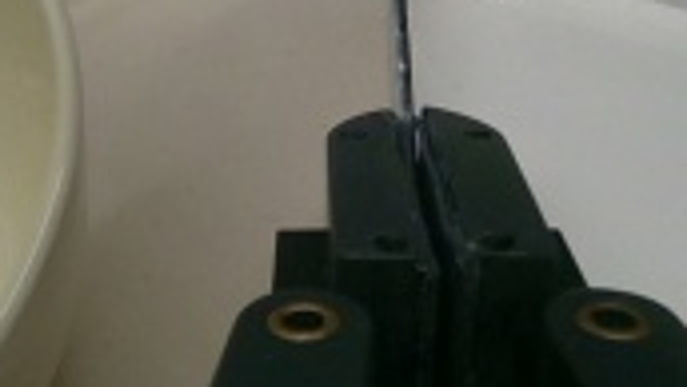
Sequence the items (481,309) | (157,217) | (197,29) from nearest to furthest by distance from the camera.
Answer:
1. (481,309)
2. (157,217)
3. (197,29)

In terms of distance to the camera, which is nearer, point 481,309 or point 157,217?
point 481,309

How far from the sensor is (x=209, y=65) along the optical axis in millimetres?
187

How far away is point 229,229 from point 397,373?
3.60 inches

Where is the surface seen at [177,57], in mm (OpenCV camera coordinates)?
(-36, -30, 187)

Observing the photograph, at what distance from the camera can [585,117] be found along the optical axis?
0.174 metres

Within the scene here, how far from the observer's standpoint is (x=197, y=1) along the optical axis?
0.196 meters

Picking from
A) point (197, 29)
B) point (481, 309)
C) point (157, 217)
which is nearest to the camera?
point (481, 309)

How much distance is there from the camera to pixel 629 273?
160 mm

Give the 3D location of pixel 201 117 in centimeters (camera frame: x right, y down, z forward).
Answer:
(-3.0, -1.6, 17.9)

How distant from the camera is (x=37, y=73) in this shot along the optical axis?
12.5 centimetres

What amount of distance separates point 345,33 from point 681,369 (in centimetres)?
13.9

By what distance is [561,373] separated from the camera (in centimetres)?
6.7

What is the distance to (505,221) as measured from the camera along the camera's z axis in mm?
80

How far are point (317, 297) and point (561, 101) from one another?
11.5cm

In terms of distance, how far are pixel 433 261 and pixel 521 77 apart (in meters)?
0.107

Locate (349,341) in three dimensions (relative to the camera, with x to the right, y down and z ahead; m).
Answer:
(0.000, 0.011, 0.068)

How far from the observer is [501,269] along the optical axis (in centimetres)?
7.5

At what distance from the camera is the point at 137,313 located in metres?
0.156

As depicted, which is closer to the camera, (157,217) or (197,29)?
(157,217)

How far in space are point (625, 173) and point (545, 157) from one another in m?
0.016
